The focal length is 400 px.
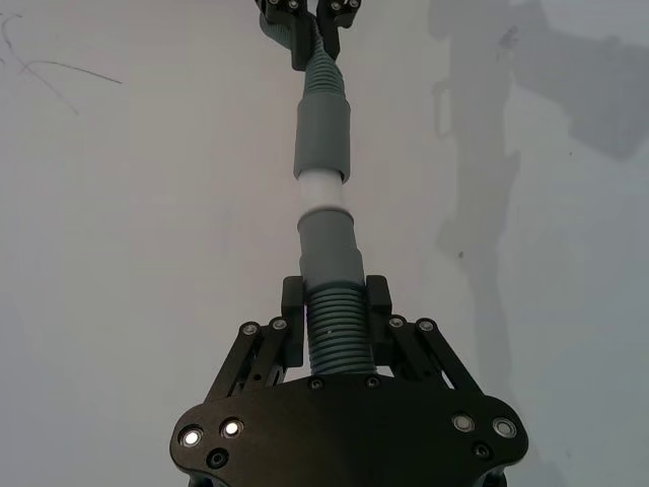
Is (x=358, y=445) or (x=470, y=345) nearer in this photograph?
(x=358, y=445)

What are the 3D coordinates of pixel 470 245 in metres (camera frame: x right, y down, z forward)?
(0.109, 0.000, 0.296)

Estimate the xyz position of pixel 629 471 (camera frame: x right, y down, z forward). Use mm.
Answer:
(193, 143, 250)

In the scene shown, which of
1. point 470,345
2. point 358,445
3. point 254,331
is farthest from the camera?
point 470,345

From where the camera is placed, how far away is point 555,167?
27.7cm

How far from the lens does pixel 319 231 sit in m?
0.165

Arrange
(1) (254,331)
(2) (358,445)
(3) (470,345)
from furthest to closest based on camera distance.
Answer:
1. (3) (470,345)
2. (1) (254,331)
3. (2) (358,445)

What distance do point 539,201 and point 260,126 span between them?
0.701 feet

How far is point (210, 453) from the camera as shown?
0.093 meters

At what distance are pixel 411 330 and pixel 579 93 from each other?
0.245 meters

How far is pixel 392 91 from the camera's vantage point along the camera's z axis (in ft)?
1.015

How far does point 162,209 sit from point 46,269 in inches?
4.32

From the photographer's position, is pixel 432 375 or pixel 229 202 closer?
pixel 432 375

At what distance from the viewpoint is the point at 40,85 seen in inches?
13.33

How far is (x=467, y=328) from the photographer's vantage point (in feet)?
0.937

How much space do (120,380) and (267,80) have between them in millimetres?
263

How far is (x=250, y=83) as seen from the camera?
31.9 centimetres

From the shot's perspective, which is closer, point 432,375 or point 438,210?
point 432,375

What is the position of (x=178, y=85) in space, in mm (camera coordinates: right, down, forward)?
(-119, -131, 327)

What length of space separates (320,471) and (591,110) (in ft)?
0.994

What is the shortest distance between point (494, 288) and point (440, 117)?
0.134 metres

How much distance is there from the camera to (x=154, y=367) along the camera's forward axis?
0.307 metres

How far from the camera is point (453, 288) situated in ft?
0.969
